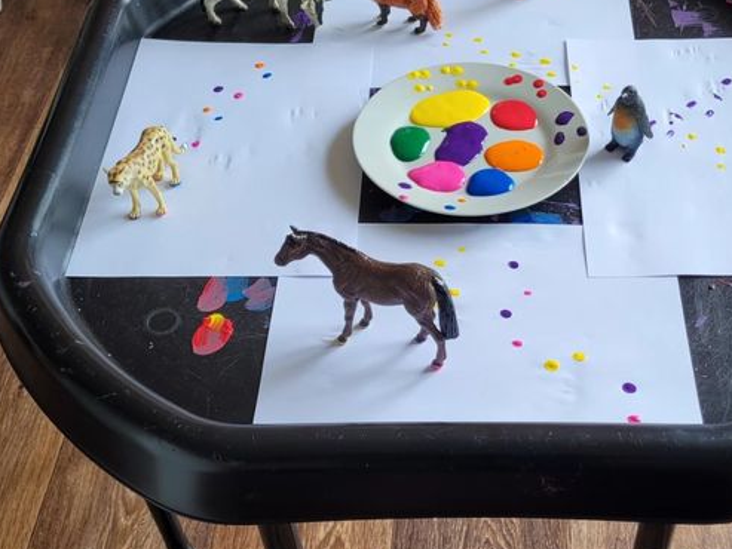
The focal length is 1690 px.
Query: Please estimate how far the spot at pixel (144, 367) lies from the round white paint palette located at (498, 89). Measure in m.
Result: 0.40 meters
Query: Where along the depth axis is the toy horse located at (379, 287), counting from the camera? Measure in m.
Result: 1.23 meters
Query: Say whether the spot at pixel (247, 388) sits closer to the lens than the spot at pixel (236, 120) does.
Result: yes
